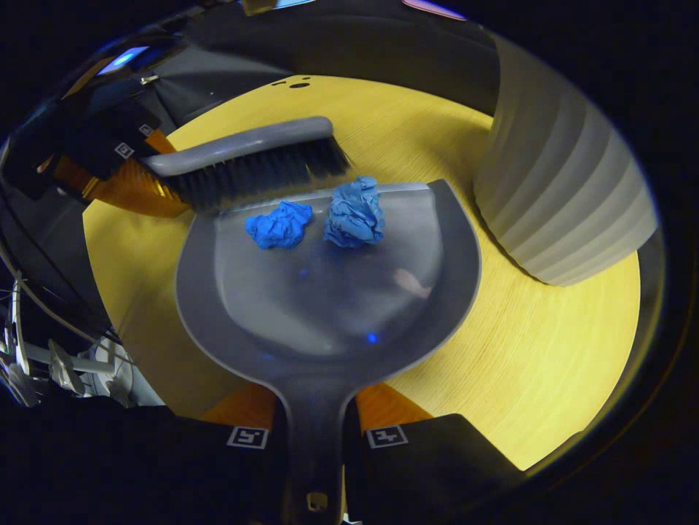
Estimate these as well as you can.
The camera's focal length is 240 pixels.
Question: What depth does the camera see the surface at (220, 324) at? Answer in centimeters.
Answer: The depth is 13.3 centimeters.

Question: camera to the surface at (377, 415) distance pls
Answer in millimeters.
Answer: Somewhere near 80 millimeters.

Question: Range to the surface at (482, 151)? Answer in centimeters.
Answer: Maybe 25.6 centimeters.

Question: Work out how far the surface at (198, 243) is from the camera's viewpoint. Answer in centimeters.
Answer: Depth: 15.1 centimeters.

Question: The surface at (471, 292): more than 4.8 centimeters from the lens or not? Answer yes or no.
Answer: yes

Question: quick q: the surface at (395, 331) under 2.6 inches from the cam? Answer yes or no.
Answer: no

